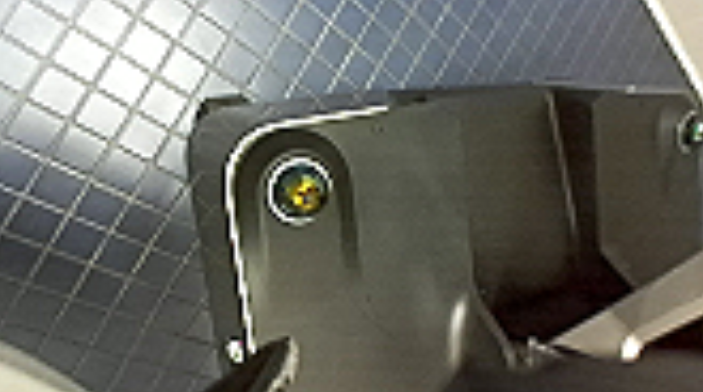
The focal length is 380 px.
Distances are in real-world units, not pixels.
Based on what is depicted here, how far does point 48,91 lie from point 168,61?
140 millimetres

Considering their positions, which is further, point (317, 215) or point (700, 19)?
point (700, 19)

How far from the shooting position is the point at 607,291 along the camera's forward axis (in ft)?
1.519

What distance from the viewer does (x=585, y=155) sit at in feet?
1.498

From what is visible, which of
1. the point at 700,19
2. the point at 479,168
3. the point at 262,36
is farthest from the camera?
the point at 700,19

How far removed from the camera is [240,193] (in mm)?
281

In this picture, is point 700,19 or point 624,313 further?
point 700,19

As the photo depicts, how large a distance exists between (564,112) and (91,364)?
0.694 meters

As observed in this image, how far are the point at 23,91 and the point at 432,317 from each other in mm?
521

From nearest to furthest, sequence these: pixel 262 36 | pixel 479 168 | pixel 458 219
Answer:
pixel 458 219 → pixel 479 168 → pixel 262 36

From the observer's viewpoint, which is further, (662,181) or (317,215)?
(662,181)

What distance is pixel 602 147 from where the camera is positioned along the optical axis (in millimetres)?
453

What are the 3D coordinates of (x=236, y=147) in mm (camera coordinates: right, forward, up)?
(-87, 286, 37)

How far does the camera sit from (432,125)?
354mm

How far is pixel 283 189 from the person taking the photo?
28.8 centimetres

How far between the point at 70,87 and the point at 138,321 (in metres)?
0.314

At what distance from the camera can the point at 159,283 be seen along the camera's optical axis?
0.520m

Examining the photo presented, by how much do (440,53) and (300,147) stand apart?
460 millimetres

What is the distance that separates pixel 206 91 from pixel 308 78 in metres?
0.149

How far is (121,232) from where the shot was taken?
0.492m

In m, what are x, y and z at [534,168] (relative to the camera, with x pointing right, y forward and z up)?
(0.218, 0.457, 0.033)

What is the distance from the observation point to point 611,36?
0.835m

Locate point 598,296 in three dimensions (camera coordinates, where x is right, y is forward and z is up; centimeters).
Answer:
(30.0, 46.2, -12.2)
